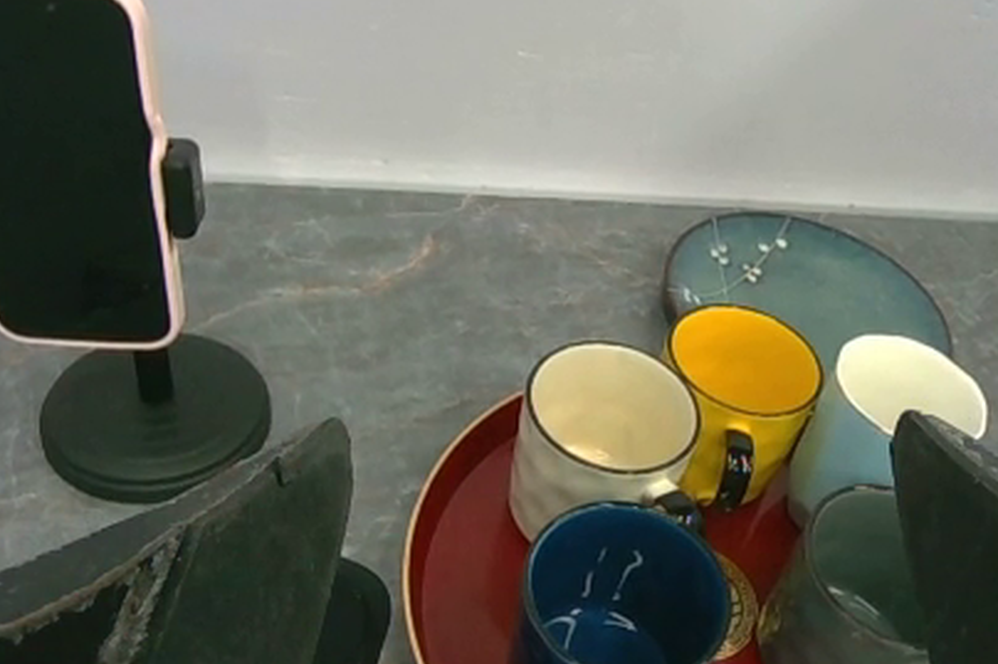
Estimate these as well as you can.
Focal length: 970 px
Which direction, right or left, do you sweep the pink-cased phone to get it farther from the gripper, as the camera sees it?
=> left
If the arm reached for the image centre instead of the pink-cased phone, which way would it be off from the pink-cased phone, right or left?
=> right
